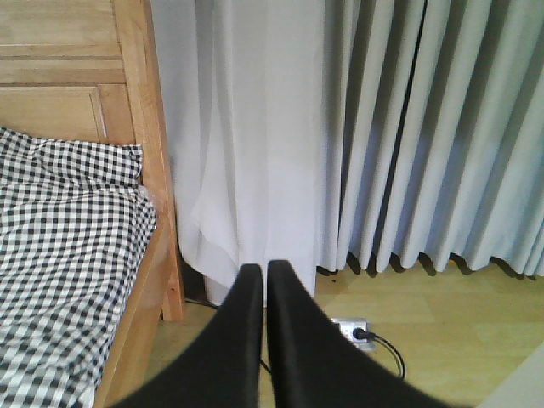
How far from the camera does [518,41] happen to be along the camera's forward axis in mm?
1095

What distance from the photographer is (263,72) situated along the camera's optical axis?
3.128ft

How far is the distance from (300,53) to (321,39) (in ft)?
0.190

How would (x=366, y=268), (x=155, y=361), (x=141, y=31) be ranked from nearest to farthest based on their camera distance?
(x=141, y=31) → (x=155, y=361) → (x=366, y=268)

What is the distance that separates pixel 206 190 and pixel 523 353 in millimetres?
1014

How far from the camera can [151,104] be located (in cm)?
96.7

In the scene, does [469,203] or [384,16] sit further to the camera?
[469,203]

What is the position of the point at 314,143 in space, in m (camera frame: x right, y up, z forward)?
(0.132, 0.112, 1.079)

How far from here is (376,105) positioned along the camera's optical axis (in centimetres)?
121.6

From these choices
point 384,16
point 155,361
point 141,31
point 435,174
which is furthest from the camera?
point 435,174

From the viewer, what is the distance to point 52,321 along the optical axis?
635mm

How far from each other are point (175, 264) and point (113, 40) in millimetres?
623

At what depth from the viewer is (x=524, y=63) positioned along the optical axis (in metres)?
1.152

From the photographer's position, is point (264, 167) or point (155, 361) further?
point (155, 361)

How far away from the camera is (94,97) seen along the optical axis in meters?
0.966

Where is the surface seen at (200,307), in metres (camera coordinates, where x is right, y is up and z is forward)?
(-0.205, -0.391, 1.373)

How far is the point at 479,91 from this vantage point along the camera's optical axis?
3.889 feet

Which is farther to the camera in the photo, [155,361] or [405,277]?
[405,277]

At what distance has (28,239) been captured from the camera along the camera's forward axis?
2.658 feet

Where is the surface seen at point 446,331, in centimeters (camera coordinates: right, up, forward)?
(55.0, -43.6, 128.0)

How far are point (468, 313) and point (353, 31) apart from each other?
0.944m

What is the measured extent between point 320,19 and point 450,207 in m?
0.750

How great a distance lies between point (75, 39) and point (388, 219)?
100.4 cm
